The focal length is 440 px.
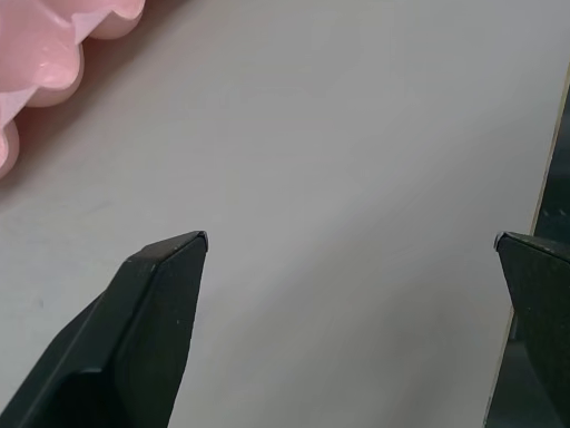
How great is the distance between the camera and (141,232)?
0.184 m

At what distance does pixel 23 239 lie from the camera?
7.27 inches

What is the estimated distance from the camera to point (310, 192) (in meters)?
0.190

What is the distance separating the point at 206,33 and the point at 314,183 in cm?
10.1

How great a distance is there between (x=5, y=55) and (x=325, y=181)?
0.150m

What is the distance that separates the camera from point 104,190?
19.3cm

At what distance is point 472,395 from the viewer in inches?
6.05

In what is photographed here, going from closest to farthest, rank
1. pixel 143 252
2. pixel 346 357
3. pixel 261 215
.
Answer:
pixel 143 252 < pixel 346 357 < pixel 261 215

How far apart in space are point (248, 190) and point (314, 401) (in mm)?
90

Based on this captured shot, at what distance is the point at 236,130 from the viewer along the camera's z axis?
0.204m

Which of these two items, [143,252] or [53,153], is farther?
[53,153]

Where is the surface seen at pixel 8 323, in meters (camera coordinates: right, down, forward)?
(-0.106, 0.042, 0.171)

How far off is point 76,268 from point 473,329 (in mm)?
158

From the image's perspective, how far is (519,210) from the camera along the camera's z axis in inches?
7.19

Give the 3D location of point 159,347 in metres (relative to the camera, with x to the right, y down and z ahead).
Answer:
(-0.020, 0.022, 0.072)

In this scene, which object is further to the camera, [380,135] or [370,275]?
[380,135]

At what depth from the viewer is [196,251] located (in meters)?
0.096

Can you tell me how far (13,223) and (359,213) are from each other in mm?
144

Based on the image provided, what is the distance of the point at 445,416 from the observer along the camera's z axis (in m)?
0.151

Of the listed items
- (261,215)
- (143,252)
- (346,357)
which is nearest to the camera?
(143,252)

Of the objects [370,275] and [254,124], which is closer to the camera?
[370,275]

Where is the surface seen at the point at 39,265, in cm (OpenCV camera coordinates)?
(-9.8, 2.1, 18.0)

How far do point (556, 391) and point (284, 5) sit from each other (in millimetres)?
218
